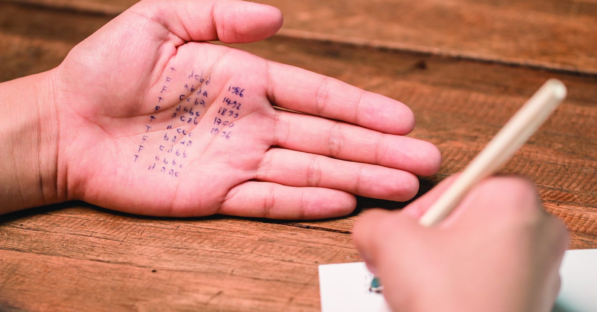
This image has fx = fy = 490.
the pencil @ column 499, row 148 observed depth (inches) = 9.2
